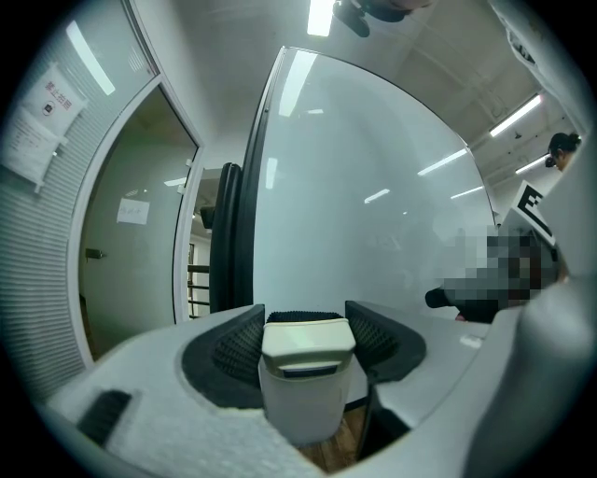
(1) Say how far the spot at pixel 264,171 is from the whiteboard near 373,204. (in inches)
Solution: approx 5.6 in
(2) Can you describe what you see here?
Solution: Between dark gripper pads is a white box-like object, with a large glossy white panel, a door with a paper on it, and ceiling lights beyond, and a person partly visible at the right.
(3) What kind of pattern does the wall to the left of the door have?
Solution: Fine parallel ridges or stripes
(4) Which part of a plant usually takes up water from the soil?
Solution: The roots
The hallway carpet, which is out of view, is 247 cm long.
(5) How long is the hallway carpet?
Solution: The hallway carpet is 247 cm long.
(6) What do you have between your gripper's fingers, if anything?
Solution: A small white, box-like object
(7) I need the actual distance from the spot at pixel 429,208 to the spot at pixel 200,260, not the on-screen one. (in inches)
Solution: Straight line: 189.2 in.
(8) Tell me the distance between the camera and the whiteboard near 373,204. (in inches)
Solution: Close to 6.7 in.
